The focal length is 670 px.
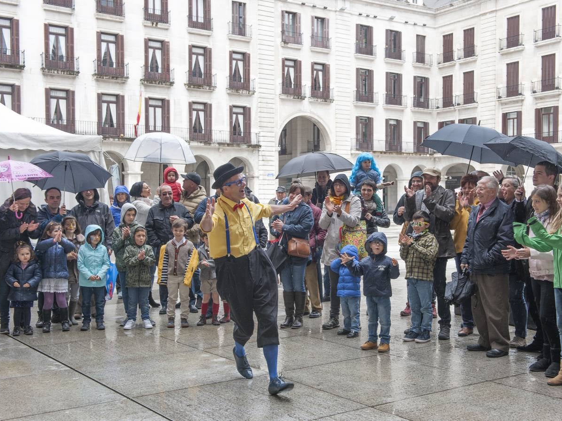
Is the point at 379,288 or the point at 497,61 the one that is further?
the point at 497,61

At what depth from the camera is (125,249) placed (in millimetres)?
8880

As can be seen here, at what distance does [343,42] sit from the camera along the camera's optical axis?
42.9 m

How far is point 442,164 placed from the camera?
1878 inches

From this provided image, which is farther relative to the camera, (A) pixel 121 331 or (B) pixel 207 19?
(B) pixel 207 19

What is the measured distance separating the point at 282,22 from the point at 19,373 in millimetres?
36474

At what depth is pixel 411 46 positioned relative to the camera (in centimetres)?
4641

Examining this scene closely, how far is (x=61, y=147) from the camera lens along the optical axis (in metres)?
11.7

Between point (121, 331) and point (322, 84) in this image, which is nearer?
point (121, 331)

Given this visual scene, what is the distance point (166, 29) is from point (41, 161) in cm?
2808

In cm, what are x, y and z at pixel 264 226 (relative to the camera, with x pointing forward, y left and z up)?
(991, 25, -24)

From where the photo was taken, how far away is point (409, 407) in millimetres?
5299

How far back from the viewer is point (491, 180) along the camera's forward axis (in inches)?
274

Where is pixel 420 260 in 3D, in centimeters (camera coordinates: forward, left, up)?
(757, -158, -57)

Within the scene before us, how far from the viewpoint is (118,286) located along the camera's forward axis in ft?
37.6

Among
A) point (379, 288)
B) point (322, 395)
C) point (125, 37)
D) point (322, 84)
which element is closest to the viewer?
point (322, 395)

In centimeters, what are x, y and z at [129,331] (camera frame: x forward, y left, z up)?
(852, 192, -153)

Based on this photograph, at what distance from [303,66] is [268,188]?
7959 millimetres

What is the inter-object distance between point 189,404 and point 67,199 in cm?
766

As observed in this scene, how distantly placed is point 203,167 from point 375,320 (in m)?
35.0

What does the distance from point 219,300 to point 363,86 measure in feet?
120

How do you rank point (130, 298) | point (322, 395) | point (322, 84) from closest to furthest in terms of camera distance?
point (322, 395)
point (130, 298)
point (322, 84)

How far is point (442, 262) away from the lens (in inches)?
316
